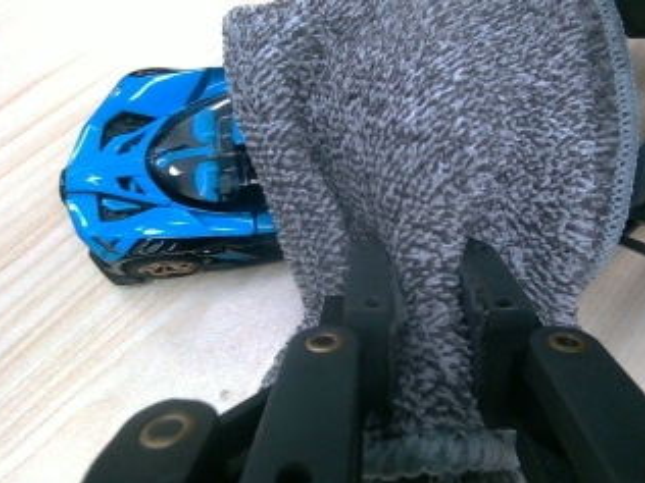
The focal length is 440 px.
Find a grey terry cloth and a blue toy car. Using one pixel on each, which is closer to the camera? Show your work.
Grey terry cloth: pixel (435, 115), depth: about 10.8 cm
Blue toy car: pixel (160, 188), depth: about 13.6 cm
Compare the depths: 10.8 < 13.6
Answer: grey terry cloth
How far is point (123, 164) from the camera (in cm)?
13.9
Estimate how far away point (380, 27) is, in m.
0.122
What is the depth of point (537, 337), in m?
0.073
